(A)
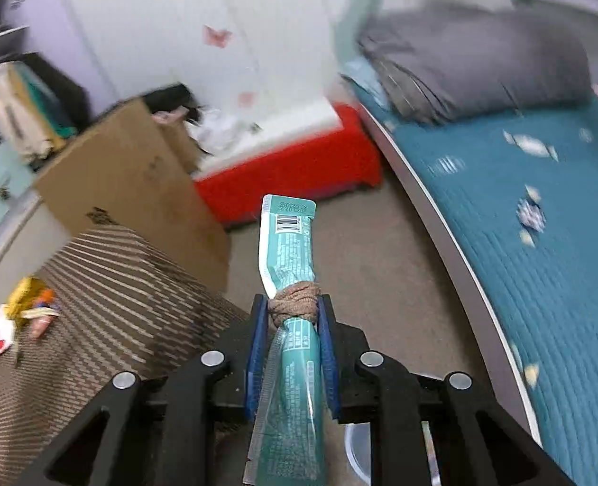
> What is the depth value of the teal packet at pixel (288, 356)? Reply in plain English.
It's 3.9 in away.
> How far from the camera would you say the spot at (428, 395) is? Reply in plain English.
I'd estimate 2.6 in.
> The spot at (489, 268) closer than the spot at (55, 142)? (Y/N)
Y
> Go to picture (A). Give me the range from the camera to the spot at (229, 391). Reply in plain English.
Estimated at 2.7 in.
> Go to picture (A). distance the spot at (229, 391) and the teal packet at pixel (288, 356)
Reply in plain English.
About 1.4 in.
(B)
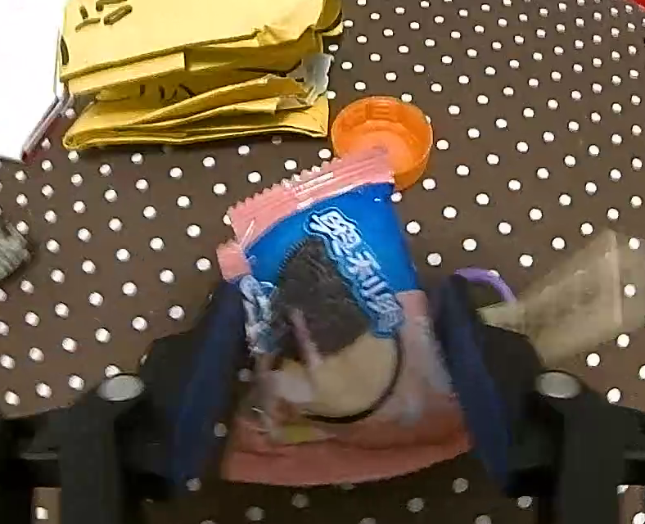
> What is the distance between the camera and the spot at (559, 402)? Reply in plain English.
Around 2.8 in.
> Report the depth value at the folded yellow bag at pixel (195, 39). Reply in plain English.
Looks like 5.0 in.
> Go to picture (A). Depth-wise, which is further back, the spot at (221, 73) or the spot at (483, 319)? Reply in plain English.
The spot at (221, 73) sits farther back.
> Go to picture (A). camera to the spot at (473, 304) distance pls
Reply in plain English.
It's roughly 19.3 in from the lens.
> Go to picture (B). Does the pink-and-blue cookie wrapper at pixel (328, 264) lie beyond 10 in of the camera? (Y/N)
N
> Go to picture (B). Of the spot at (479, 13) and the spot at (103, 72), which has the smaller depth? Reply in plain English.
Going with the spot at (103, 72).
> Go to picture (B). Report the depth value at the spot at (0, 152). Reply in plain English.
I'd estimate 6.3 in.
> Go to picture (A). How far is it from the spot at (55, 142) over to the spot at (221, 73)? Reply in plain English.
It's about 33.2 in.
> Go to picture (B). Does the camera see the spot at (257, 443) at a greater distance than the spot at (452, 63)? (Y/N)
N
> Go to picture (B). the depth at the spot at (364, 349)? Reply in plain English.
4.2 in from the camera.
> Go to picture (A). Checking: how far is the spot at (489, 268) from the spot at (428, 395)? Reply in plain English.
About 19.2 in, straight-line.
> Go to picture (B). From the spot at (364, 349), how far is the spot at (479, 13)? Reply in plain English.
Roughly 6.1 in in a straight line.
